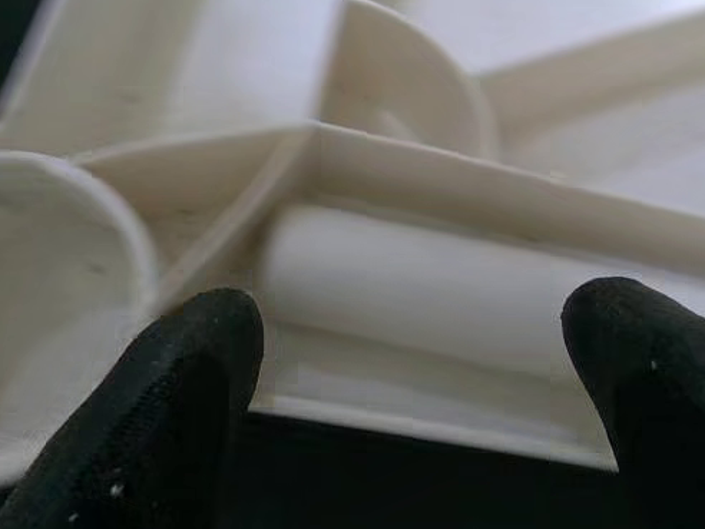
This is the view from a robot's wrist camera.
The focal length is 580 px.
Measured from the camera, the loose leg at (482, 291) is 12 cm away.
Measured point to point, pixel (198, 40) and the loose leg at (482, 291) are 10 cm apart.
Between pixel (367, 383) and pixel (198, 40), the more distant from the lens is pixel (198, 40).
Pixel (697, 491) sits 7 cm from the camera.
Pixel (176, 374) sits 7 cm from the camera.
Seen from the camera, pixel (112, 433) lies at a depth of 6 cm.
